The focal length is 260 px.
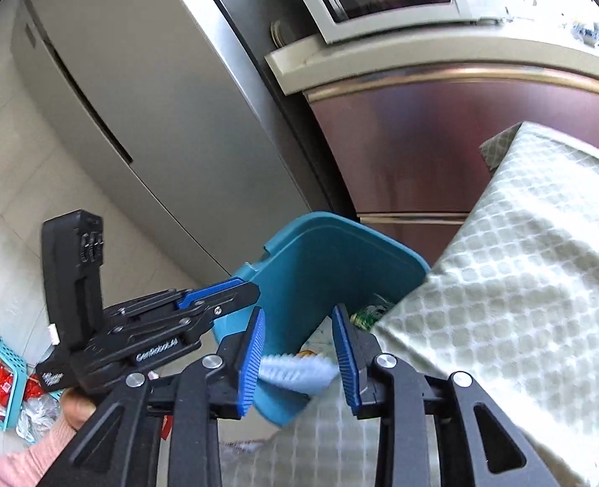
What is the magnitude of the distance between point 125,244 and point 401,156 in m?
1.16

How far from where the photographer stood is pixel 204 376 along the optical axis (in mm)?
68

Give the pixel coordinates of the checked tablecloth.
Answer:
(526, 275)

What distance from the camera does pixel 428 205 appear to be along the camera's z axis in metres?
0.51

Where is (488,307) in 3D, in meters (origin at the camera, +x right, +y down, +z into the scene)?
(0.099, 0.033, 0.106)

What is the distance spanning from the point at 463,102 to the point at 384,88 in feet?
0.43

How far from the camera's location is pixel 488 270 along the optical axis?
117 mm

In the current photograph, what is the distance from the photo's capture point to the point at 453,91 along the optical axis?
29.7 cm

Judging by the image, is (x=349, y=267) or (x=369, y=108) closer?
(x=349, y=267)

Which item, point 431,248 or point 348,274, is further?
point 431,248

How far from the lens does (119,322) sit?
12.7 centimetres

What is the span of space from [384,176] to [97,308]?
0.52 metres

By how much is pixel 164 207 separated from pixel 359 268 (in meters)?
0.72

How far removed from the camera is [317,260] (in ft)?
1.05

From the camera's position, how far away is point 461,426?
0.149 ft

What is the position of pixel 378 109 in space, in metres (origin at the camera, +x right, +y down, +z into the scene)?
(0.136, -0.229, 0.385)

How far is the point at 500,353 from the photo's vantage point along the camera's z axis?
0.289 ft
